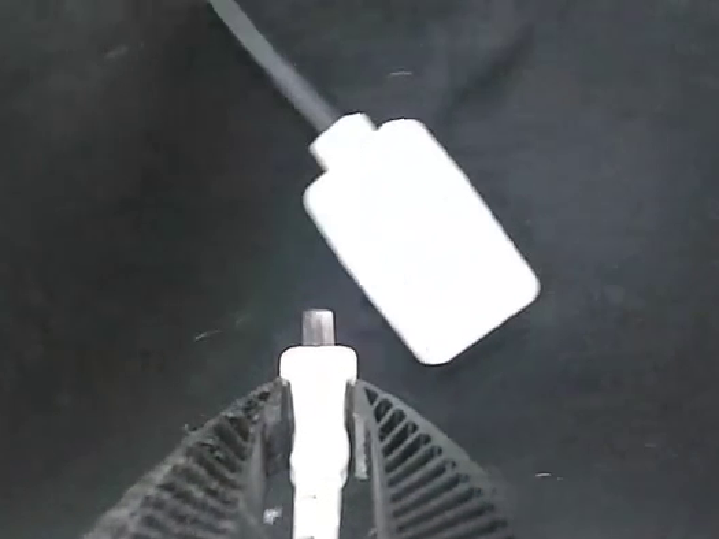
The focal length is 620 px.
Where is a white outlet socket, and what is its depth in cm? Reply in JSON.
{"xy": [422, 260], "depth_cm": 14.0}
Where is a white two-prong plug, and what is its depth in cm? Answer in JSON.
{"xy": [318, 430], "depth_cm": 12.2}
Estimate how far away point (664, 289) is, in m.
0.158
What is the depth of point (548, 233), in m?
0.154
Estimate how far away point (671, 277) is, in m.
0.158
